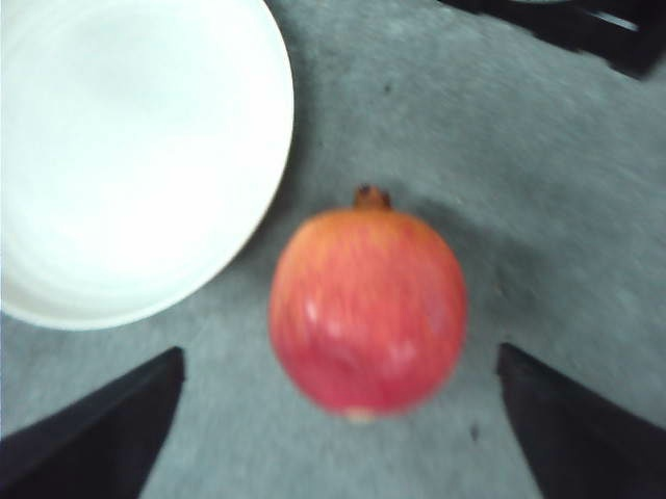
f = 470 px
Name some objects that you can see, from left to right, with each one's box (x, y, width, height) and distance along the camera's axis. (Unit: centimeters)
white plate: [2, 0, 291, 330], 25.2 cm
red pomegranate: [268, 186, 199, 232], 15.1 cm
black plastic object: [440, 0, 226, 78], 20.2 cm

